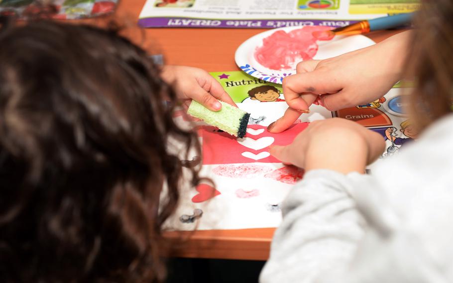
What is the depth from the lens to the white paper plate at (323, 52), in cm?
90.7
